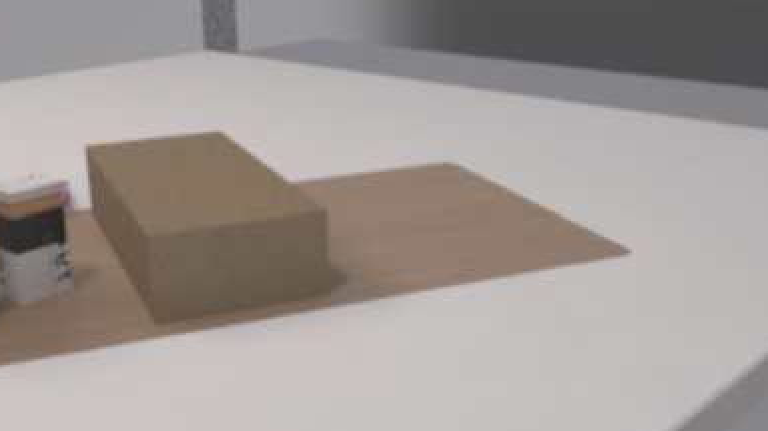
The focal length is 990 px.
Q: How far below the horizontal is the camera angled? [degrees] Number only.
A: 18
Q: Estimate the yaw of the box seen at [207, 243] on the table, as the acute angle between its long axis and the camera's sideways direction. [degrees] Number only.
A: 65
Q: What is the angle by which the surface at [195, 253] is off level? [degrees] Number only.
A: 90
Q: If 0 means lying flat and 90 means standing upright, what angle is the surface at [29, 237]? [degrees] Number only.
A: 90
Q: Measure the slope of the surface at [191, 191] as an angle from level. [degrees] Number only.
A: 0
